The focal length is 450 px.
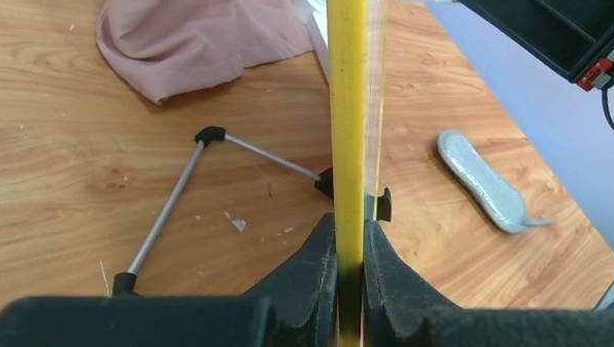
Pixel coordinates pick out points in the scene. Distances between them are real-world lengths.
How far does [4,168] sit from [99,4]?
0.578 ft

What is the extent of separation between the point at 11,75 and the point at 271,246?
7.79 inches

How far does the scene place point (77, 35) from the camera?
34.5cm

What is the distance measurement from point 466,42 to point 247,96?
25.11 inches

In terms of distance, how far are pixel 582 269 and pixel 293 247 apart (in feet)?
1.51

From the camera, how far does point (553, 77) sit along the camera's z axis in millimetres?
767

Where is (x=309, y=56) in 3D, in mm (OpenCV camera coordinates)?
(4, -132, 504)

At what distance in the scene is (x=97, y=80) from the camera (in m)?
0.33

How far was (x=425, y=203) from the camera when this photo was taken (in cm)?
46.1

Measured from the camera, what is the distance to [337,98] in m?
0.08

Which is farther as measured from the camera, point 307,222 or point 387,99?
point 387,99

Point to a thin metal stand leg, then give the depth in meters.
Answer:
(155,229), 0.285 meters

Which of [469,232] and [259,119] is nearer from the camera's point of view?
[259,119]

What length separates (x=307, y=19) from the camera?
52.4 cm

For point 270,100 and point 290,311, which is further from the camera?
point 270,100

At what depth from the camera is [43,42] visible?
326 millimetres

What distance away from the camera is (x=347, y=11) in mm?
67

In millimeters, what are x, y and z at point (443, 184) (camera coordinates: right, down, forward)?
(159, 13, 504)
